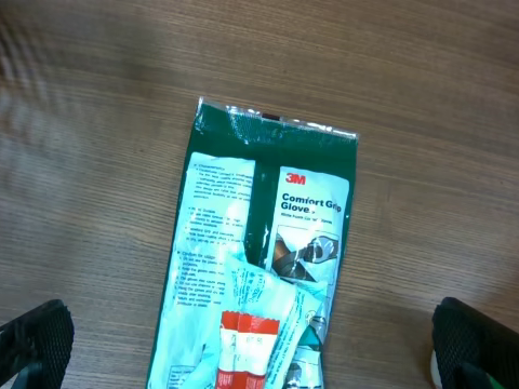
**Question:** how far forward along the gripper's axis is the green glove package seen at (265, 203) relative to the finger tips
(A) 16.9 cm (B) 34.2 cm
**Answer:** (A)

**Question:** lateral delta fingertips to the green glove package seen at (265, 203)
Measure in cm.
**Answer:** 0.7 cm right

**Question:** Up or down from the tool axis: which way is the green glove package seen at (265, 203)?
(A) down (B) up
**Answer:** (A)

